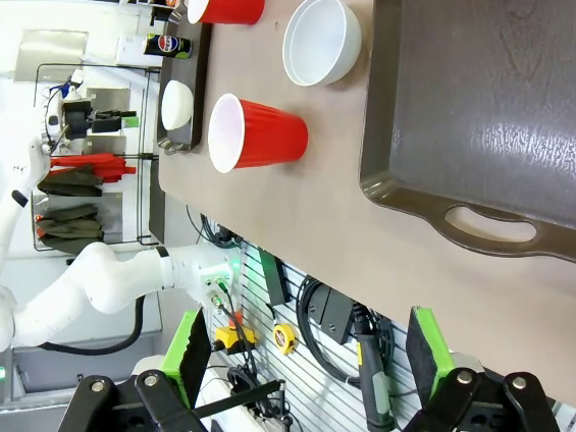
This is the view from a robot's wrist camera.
[INFO] sensor-to-pale grey bowl at pixel column 323, row 38 distance: 43 cm
[INFO] camera range to the spot at column 434, row 201: 32 cm
[INFO] nearest pick (the spot at column 333, row 321, the spot at column 439, row 65): the spot at column 439, row 65
